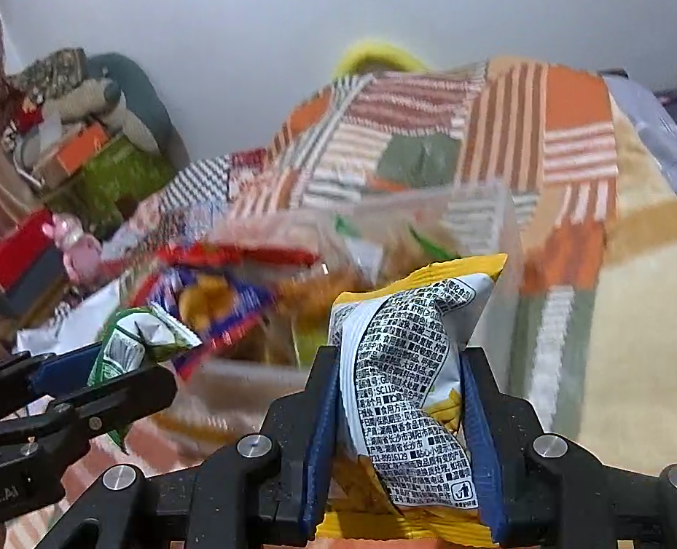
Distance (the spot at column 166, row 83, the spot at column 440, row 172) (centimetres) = 152.9
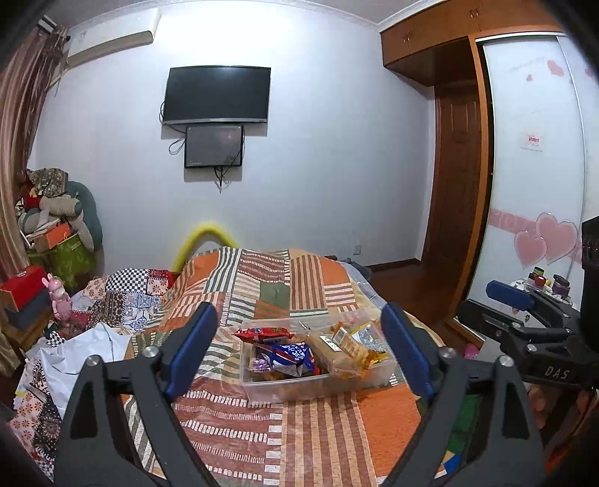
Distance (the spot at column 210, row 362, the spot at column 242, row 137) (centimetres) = 139.0
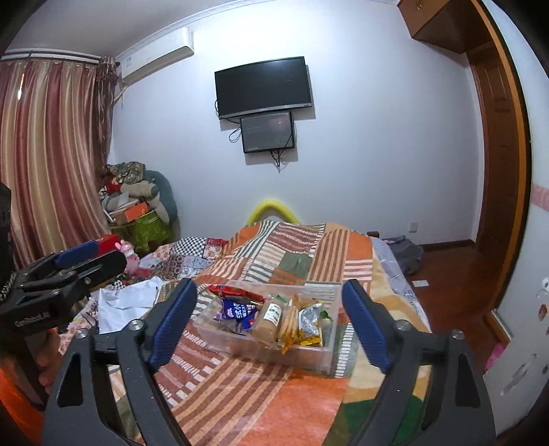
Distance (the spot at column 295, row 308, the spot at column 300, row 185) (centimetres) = 141.4
